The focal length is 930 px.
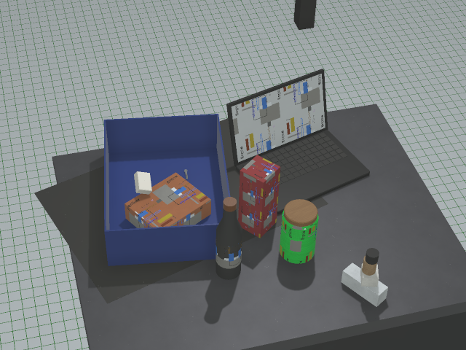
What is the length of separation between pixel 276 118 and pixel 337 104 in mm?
1563

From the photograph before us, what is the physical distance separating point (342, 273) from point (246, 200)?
289 millimetres

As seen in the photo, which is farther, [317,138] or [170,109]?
[170,109]

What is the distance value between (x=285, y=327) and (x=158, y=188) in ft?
1.63

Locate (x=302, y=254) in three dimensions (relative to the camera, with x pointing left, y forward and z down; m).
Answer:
(-0.165, 2.203, 0.187)

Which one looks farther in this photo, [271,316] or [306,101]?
[306,101]

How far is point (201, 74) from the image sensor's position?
162.19 inches

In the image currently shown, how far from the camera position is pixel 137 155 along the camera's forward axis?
8.191 feet

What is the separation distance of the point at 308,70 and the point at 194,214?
200.1 centimetres

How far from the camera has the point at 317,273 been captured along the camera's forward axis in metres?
2.21

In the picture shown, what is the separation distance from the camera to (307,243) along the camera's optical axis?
85.98 inches

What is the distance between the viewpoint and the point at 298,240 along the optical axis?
2169 millimetres

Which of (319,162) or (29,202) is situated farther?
(29,202)

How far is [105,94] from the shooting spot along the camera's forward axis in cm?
400.5

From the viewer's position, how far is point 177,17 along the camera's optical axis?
14.562ft

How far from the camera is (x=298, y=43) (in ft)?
14.13

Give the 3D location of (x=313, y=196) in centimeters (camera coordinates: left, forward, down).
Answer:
(-20.7, 238.5, 5.5)

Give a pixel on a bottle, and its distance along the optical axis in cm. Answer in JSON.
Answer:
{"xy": [228, 242], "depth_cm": 210.3}
